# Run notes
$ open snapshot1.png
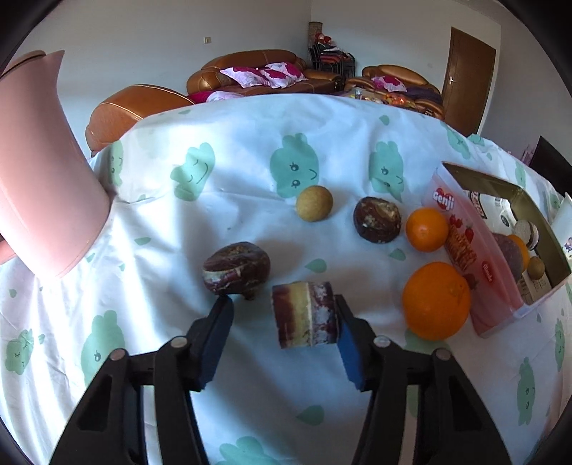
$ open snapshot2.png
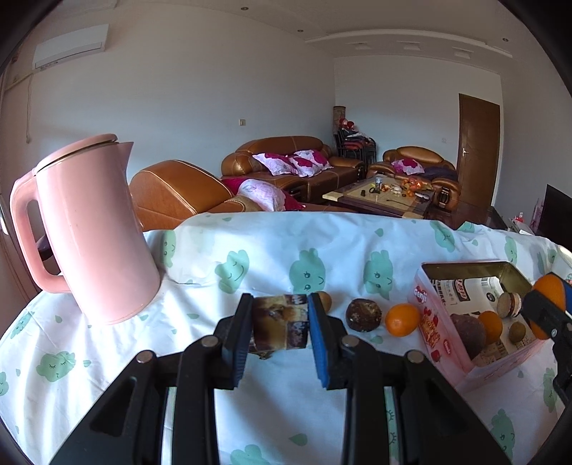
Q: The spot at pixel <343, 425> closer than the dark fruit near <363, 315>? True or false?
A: True
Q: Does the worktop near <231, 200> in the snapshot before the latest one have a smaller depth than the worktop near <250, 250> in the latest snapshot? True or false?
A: True
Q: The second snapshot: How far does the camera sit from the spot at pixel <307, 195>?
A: 2275 mm
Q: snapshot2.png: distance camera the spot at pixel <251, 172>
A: 2326 mm
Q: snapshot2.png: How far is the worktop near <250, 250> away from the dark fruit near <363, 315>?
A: 157 mm
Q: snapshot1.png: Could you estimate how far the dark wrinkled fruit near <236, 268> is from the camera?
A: 106 mm
